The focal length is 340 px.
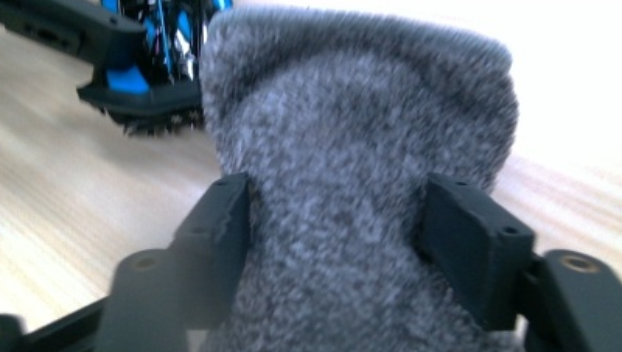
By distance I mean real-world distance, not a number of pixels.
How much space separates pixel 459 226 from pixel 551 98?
5.03 inches

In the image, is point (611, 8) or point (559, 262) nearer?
point (559, 262)

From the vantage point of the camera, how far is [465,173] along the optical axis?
95 millimetres

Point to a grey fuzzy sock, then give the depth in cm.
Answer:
[359,92], 9.7 cm

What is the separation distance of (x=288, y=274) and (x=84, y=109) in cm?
14.0

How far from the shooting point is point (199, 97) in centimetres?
12.4

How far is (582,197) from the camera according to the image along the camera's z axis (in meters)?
0.136

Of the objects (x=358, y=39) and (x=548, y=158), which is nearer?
(x=358, y=39)

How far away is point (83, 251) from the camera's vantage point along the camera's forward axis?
0.415ft

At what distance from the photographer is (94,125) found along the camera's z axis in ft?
0.511

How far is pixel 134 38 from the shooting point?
12.2 cm

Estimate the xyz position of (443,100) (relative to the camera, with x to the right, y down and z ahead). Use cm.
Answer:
(3.7, -2.1, 9.5)

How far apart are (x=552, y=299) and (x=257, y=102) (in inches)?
3.25

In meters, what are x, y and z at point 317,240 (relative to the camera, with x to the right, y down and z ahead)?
(0.002, 0.016, 0.086)

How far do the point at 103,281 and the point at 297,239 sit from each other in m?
0.083

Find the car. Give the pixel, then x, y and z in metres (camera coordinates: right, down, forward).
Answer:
(160, 22), at (-0.063, -0.064, 0.140)

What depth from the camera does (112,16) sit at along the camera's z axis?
117 mm

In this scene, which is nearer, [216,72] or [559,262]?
[559,262]

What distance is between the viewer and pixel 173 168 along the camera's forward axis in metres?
0.144
